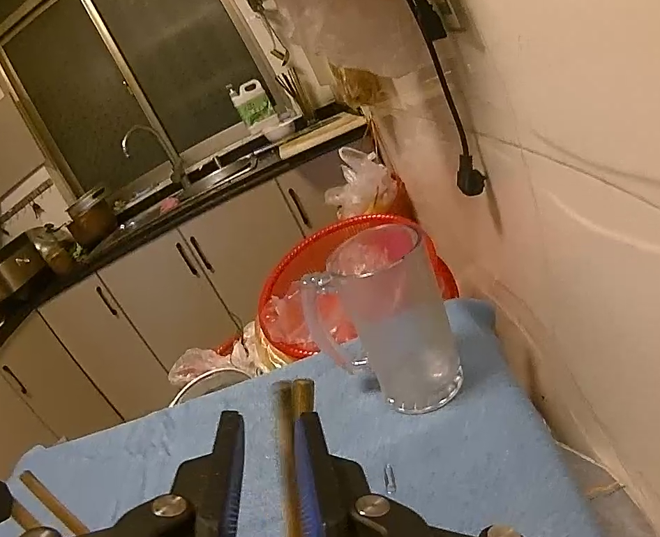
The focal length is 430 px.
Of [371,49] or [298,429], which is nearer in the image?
[298,429]

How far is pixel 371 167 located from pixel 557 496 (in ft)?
3.09

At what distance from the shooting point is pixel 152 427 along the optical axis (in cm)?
48.4

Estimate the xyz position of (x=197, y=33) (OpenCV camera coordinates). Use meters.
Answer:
(-0.554, -1.082, 1.675)

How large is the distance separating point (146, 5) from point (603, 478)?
2.19m

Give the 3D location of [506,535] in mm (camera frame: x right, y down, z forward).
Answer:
(37, 50, 67)

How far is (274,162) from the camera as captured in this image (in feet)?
4.36

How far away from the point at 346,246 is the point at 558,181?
0.21 m

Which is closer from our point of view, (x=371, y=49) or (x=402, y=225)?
(x=402, y=225)

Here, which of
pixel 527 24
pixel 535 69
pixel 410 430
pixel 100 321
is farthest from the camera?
pixel 100 321

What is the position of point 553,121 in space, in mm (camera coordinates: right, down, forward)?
(191, -125, 312)

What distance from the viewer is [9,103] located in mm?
1539

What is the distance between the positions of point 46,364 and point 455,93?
162.2cm

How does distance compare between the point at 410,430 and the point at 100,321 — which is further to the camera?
the point at 100,321

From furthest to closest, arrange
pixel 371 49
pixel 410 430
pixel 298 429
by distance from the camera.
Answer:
pixel 371 49, pixel 410 430, pixel 298 429

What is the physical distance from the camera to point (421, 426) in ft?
1.14

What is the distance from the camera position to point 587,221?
324mm

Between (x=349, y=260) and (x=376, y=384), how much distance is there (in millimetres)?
145

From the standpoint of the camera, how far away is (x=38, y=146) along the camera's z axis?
1.66 meters

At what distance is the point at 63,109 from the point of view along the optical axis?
1.69m

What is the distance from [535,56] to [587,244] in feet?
0.54

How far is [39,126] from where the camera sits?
168.3 centimetres

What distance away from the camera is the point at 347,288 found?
1.076ft
